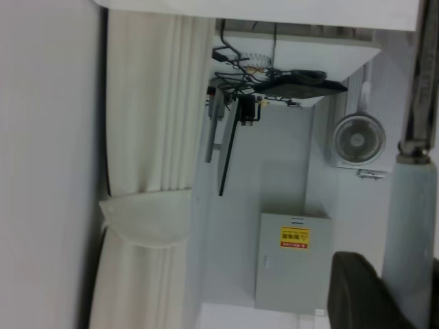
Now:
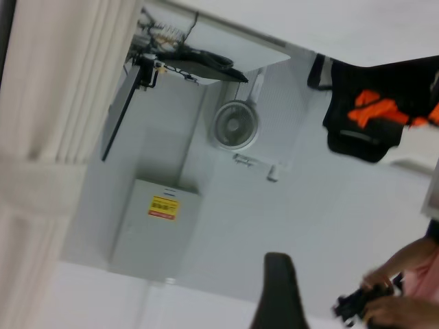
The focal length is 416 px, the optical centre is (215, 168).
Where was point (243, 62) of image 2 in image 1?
[335, 69]
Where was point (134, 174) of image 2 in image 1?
[259, 209]
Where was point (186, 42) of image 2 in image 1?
[274, 66]
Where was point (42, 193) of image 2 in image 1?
[155, 222]
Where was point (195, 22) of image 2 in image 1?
[275, 42]
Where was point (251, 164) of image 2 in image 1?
[378, 177]
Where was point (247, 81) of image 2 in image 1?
[346, 89]
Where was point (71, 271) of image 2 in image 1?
[218, 312]
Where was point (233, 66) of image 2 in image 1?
[327, 78]
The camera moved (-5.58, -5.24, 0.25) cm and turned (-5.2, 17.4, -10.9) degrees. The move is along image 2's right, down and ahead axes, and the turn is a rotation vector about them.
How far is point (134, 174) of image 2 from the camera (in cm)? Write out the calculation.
Match in image 1: (259, 209)
Lens distortion: small
With the camera's turn undone = (259, 209) rotated by (5.2, -17.4, 10.9) degrees = (127, 167)
Disparity in x = 127 − 134 = -7 px, too small to triangulate
Depth ≈ 290.9 cm
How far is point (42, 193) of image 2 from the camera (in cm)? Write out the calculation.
Match in image 1: (155, 222)
Lens distortion: small
With the camera's turn undone = (155, 222) rotated by (5.2, -17.4, 10.9) degrees = (11, 161)
Disparity in y = 161 − 193 = -32 px
Pixels from centre = 161 − 168 = -7 px
Depth = (focal length × move down − pixels from centre × move ahead) / disparity = (416 × (-5.24) − (-7) × 0.25) / (-32) = (-2179.84 − (-1.75)) / (-32) = -2178.09 / (-32) = 68.1 cm
